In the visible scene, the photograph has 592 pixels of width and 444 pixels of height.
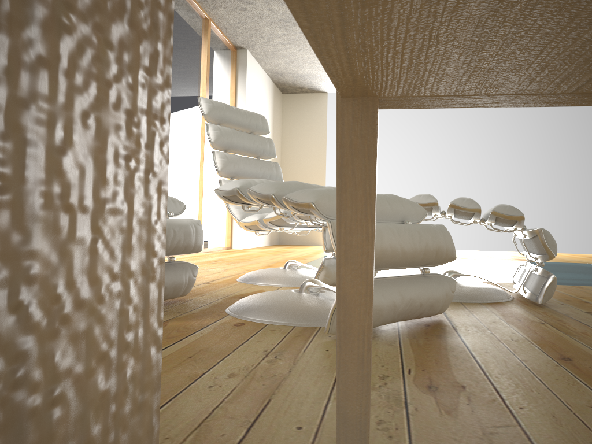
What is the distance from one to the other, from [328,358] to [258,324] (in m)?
0.40

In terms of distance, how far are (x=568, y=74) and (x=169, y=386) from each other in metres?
0.78

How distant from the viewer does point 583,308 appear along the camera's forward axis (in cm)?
195

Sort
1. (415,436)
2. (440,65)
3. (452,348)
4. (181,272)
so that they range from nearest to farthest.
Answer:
1. (440,65)
2. (415,436)
3. (452,348)
4. (181,272)

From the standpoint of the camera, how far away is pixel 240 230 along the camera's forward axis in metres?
6.19

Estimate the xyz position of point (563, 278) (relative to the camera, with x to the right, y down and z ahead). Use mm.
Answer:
(1672, 452, 3205)

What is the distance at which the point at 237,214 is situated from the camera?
255 centimetres

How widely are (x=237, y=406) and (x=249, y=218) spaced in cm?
174

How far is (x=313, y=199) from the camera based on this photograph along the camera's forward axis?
1353 millimetres

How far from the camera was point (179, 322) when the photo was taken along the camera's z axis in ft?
4.81

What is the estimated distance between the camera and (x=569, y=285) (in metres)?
2.79

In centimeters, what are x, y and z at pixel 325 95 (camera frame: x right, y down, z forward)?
(48, -178, 822)

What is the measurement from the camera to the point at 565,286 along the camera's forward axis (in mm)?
2750

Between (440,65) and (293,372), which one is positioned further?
(293,372)

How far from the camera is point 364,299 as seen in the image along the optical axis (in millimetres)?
433

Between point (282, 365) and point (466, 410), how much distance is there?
0.38 m

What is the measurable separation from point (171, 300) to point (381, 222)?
33.0 inches

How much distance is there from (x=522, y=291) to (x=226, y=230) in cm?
433

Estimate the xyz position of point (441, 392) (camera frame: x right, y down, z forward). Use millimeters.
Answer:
(251, 322, 886)

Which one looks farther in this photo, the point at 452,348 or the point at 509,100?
the point at 452,348

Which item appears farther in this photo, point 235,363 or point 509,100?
point 235,363

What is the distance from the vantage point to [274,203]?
1.48m

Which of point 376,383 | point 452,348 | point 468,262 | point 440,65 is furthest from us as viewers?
point 468,262
